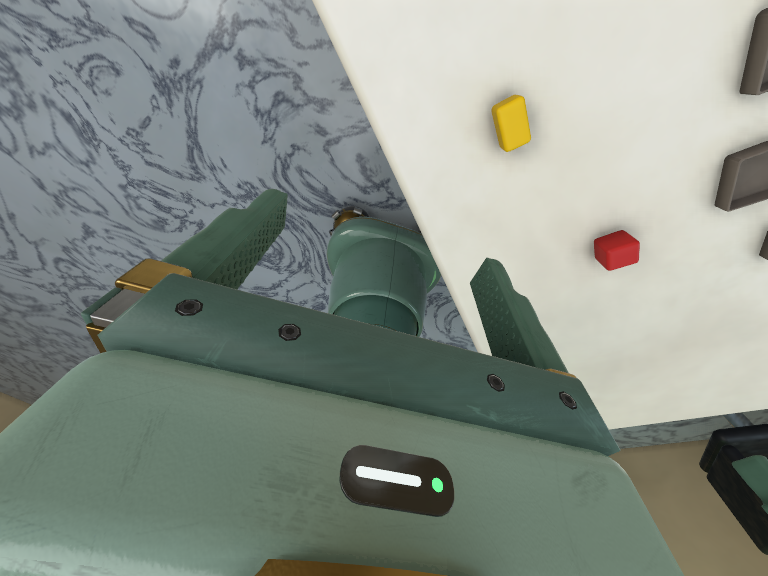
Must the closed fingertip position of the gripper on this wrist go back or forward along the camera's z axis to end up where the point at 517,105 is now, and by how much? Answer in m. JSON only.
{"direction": "forward", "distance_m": 0.138}

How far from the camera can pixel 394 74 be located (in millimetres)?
302

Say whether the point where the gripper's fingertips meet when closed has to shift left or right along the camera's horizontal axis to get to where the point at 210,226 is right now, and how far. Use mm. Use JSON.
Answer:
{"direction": "left", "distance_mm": 65}

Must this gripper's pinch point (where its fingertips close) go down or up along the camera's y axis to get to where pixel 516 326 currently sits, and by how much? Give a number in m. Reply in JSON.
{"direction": "down", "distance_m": 0.041}

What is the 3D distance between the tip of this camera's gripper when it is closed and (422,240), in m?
0.891

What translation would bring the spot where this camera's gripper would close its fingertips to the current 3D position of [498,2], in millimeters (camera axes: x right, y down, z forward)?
(109, -252, 112)

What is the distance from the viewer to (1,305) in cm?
174.6

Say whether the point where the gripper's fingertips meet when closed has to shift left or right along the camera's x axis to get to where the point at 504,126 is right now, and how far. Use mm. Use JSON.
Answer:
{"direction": "right", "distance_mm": 132}

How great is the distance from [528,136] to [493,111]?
49 millimetres

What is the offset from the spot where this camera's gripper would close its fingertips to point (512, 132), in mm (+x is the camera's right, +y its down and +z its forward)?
(143, -149, 154)

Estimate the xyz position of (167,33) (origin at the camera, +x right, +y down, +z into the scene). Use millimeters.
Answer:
(-689, -810, 862)

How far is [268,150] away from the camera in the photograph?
106.2cm

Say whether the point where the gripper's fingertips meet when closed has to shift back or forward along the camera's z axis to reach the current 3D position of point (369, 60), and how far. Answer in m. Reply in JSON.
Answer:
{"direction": "forward", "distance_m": 0.146}

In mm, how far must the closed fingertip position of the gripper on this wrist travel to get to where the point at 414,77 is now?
261

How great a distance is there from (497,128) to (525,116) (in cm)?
3.0

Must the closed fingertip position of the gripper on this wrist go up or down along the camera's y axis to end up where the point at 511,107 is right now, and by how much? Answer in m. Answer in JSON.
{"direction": "up", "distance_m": 0.168}

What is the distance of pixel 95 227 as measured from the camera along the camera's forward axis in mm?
1333

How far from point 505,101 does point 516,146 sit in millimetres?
48

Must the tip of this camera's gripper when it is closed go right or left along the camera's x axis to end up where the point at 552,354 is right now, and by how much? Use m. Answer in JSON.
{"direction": "right", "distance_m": 0.062}

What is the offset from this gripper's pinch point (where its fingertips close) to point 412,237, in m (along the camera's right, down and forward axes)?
(0.104, -0.161, 0.851)
